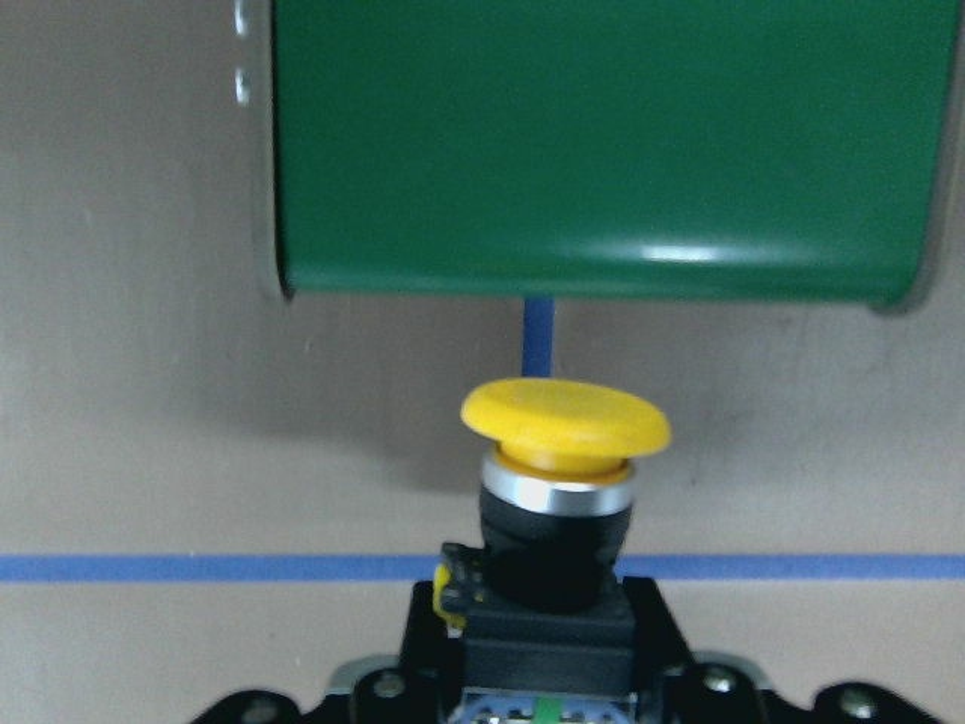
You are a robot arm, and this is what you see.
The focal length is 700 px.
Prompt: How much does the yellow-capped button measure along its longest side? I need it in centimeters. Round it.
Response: 4 cm

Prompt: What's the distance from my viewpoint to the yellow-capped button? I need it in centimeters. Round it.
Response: 13 cm

